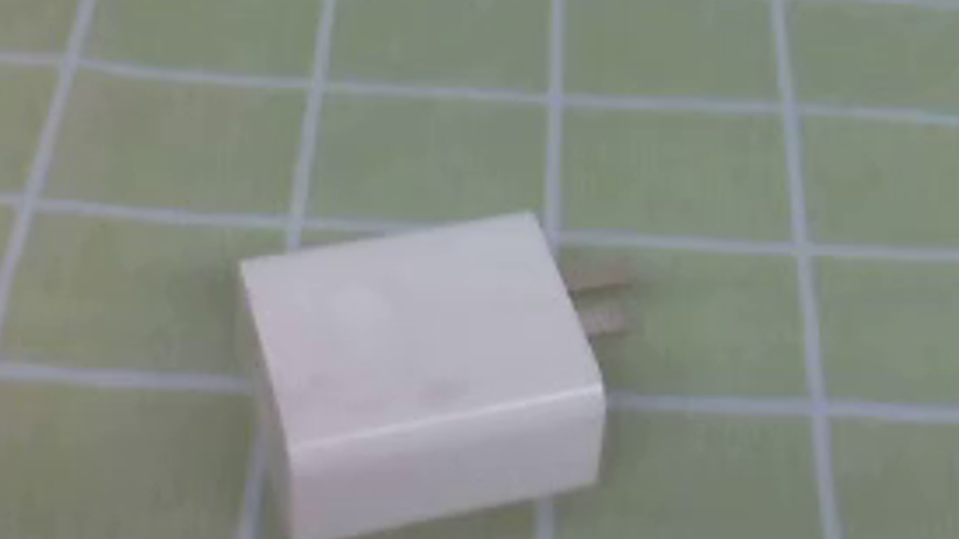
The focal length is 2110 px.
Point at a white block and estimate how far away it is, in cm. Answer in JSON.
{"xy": [425, 369], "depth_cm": 29.1}
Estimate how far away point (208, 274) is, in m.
0.33
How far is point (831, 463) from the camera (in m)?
0.31
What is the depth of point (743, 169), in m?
0.35
